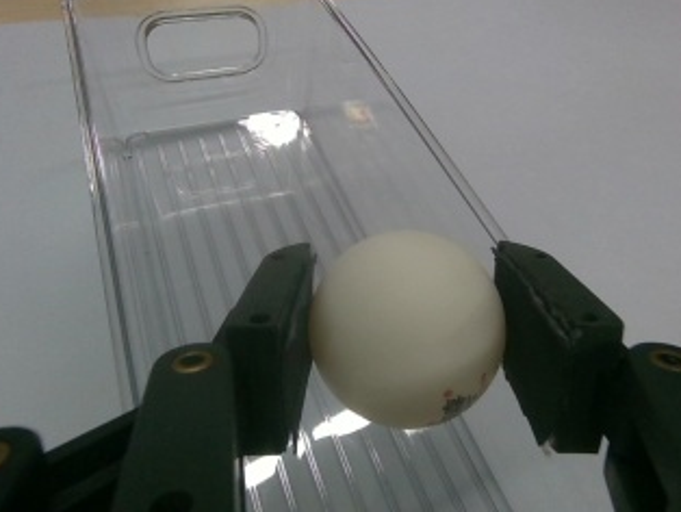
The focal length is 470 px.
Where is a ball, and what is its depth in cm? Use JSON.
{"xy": [408, 326], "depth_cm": 7.6}
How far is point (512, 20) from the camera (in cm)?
35.8
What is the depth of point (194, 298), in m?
0.187
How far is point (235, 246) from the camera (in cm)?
20.4
